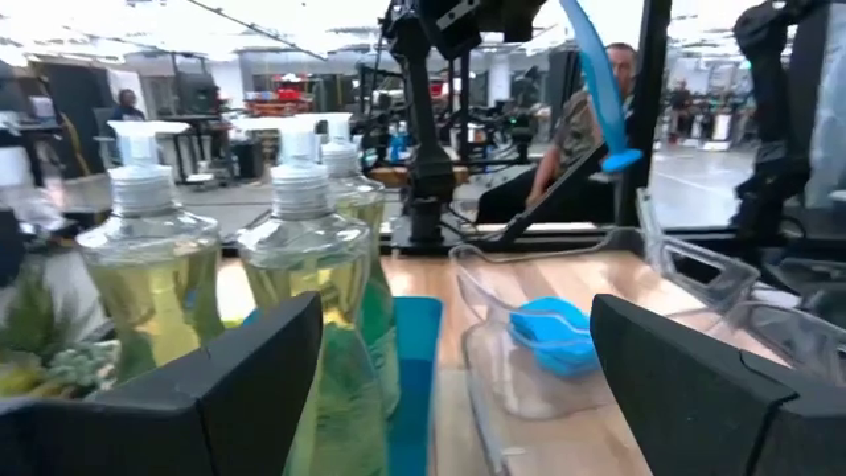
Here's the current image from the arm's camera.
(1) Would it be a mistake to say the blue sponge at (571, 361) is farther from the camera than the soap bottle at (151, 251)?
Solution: No.
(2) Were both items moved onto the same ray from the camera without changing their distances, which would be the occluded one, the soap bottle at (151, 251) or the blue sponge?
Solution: The blue sponge.
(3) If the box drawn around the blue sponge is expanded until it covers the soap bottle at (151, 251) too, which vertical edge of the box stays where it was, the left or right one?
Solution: Right.
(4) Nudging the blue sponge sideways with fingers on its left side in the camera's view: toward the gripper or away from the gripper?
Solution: Away from the gripper.
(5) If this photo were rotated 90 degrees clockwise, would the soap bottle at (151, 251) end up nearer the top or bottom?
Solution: Top.
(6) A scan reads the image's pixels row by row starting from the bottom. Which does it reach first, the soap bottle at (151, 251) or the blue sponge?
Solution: The blue sponge.
